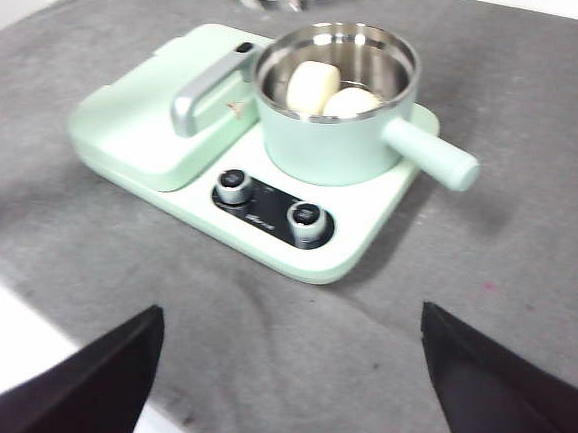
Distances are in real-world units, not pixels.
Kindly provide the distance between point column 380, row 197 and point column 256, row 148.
about 5.8 in

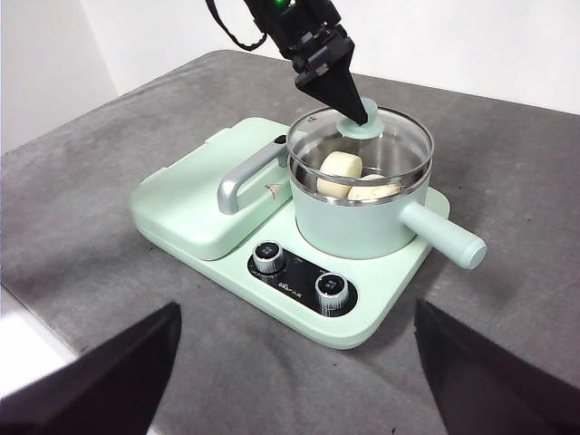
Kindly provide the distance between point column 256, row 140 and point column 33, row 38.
about 46.9 in

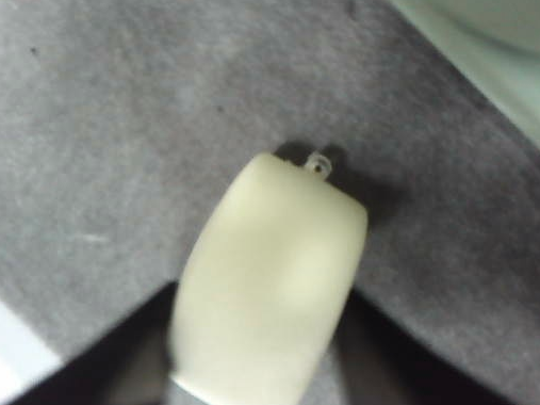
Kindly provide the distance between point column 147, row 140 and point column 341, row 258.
about 2.7 in

